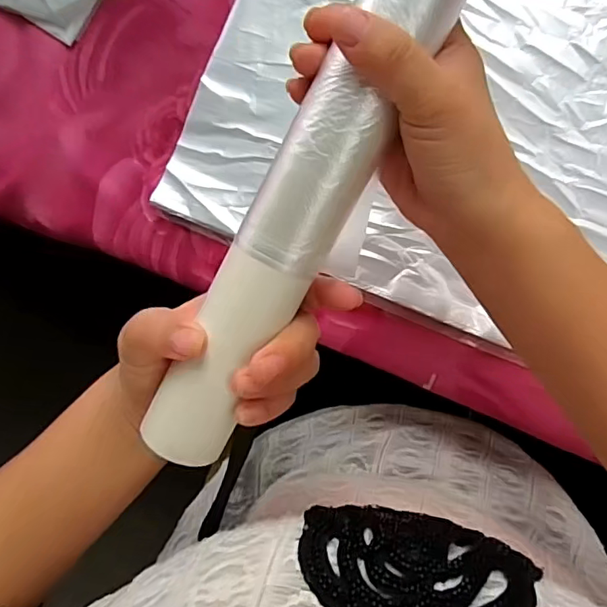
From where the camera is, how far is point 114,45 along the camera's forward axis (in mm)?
384

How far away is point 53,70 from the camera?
0.395 metres

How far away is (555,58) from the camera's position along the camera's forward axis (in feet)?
1.007

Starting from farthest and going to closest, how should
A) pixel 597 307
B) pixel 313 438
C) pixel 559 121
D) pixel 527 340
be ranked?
pixel 313 438
pixel 559 121
pixel 527 340
pixel 597 307

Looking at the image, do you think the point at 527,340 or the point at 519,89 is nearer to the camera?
the point at 527,340

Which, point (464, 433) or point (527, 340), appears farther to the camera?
point (464, 433)

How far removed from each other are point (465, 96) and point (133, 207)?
0.284m

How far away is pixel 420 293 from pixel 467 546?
16.1 centimetres

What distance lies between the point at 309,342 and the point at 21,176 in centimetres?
30.4

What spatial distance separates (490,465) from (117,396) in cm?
26.3

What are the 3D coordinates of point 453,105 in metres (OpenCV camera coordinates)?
(0.058, -0.076, 0.180)

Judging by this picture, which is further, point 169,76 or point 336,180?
point 169,76

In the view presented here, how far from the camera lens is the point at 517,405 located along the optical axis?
333mm

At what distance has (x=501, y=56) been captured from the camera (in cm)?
31.4

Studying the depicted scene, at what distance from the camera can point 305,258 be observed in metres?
0.216

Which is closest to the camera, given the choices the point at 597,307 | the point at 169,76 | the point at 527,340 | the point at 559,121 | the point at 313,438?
the point at 597,307

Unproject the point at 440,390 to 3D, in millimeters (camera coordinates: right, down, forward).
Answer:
(99, 61, 353)

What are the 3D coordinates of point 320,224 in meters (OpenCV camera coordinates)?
(0.008, -0.034, 0.212)

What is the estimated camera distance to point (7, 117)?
1.333 feet

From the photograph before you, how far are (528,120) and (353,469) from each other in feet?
0.890

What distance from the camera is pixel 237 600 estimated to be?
20.7 centimetres

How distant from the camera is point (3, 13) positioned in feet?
1.303
